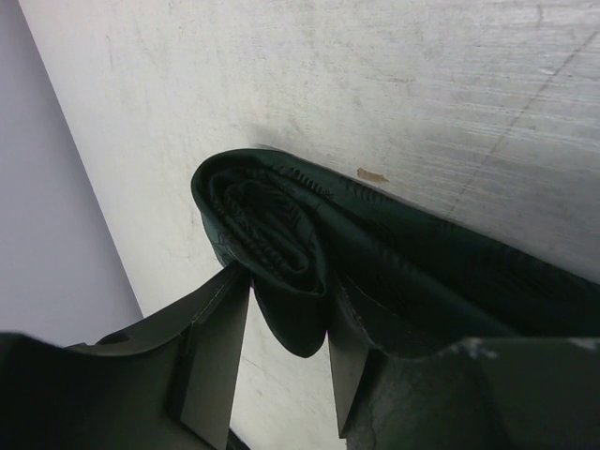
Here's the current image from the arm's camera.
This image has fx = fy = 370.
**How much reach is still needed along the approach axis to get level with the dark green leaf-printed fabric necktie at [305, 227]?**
About 0.5 centimetres.

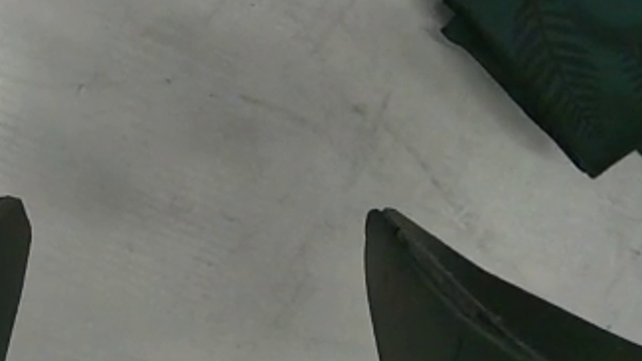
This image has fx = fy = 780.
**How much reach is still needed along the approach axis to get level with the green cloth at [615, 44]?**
About 5.5 centimetres.

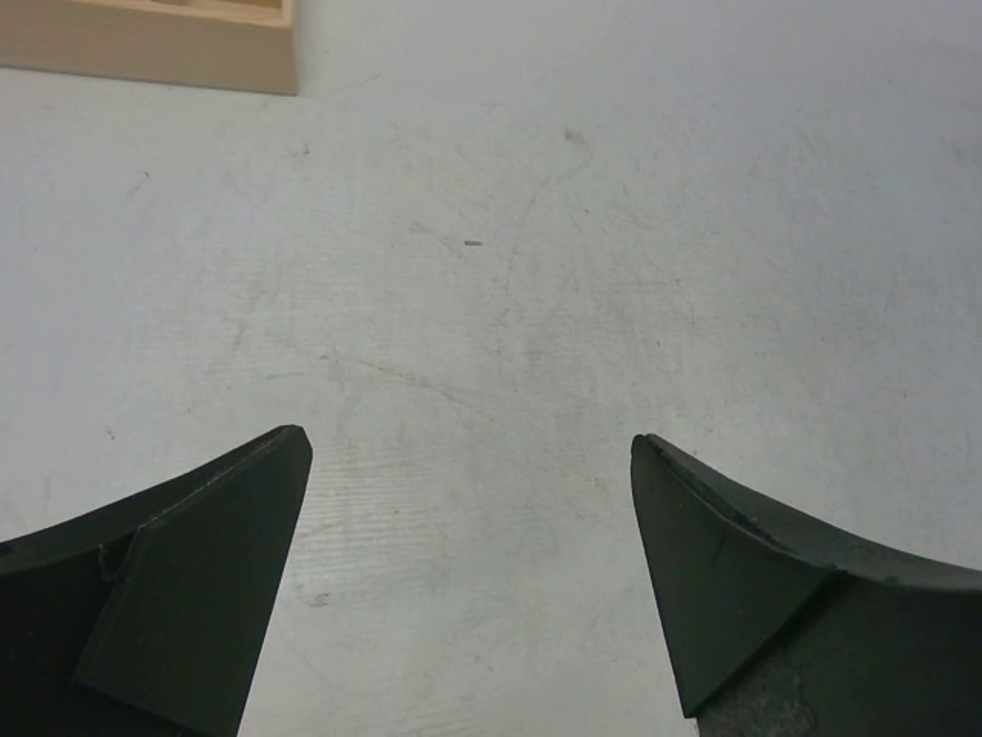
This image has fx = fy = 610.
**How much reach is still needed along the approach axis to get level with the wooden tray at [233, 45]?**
About 30.1 centimetres.

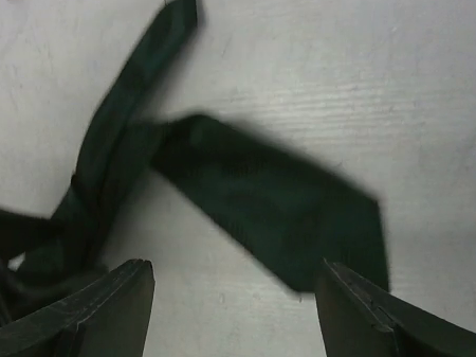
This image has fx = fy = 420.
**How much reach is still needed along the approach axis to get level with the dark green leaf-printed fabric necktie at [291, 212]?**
About 7.6 centimetres.

